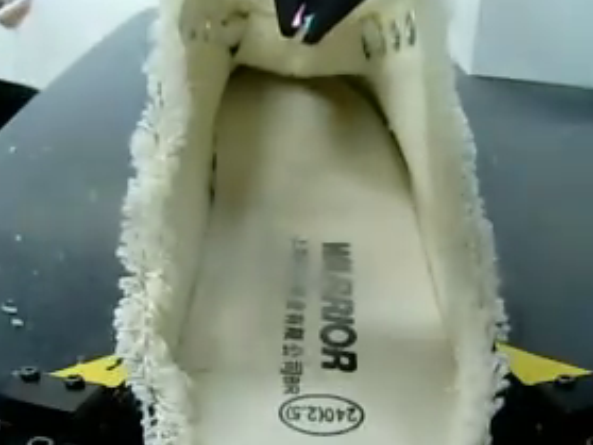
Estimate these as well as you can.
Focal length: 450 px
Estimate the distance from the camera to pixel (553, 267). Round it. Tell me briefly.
The scene depth at pixel (553, 267) is 16 centimetres.

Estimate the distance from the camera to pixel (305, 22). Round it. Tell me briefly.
The scene depth at pixel (305, 22) is 9 centimetres.

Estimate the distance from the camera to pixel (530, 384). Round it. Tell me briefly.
The scene depth at pixel (530, 384) is 8 centimetres.

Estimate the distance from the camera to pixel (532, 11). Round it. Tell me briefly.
The scene depth at pixel (532, 11) is 30 centimetres.

